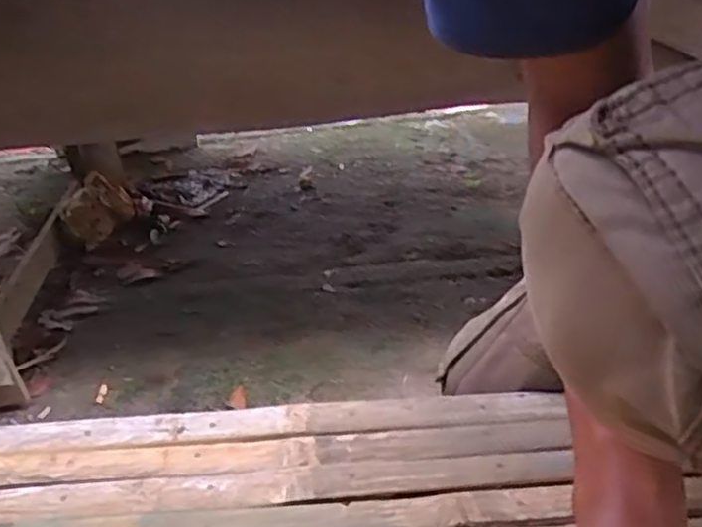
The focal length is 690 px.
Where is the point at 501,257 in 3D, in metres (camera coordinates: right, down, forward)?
(0.326, -0.014, 1.547)

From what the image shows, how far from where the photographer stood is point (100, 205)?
1.689 metres

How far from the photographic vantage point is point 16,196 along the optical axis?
194.8 centimetres

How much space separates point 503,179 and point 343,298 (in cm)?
71.3

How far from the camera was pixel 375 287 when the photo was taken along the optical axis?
1.504 m

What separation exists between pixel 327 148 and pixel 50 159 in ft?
3.102

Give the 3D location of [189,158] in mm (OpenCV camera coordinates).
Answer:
(-505, -329, 2128)

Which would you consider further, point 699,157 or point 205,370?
point 205,370

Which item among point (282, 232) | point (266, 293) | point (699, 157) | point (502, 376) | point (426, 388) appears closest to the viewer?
point (699, 157)

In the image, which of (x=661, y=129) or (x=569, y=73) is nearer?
(x=661, y=129)

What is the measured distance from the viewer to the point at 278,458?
19.95 inches

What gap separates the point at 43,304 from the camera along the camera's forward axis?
1479 mm

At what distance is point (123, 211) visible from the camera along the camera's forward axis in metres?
1.751

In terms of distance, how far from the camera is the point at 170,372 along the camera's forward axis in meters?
1.240

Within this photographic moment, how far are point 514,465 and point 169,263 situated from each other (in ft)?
3.887

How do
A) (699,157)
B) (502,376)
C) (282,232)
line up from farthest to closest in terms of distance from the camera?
1. (282,232)
2. (502,376)
3. (699,157)

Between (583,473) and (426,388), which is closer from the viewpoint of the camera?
(583,473)

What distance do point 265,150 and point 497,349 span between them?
1.678m

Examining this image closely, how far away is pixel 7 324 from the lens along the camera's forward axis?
136.2cm

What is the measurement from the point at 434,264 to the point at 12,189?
1319 mm

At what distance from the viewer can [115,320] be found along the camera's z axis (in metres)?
1.399

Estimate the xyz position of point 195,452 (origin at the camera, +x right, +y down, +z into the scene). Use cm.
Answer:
(-11.7, 14.2, 51.3)

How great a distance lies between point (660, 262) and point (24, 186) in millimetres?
2179
